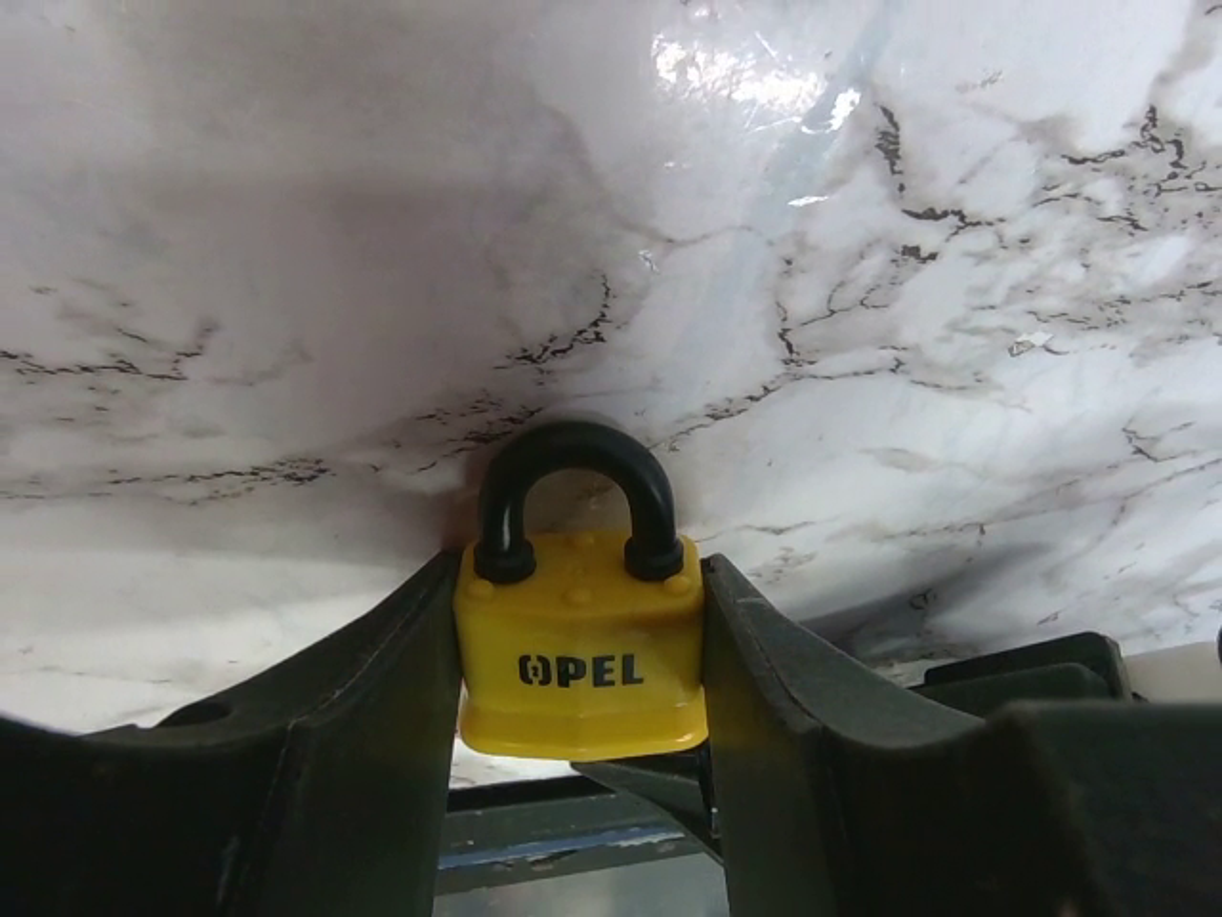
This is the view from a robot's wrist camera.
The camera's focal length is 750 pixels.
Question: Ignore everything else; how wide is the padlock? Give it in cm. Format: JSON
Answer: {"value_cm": 4.2}

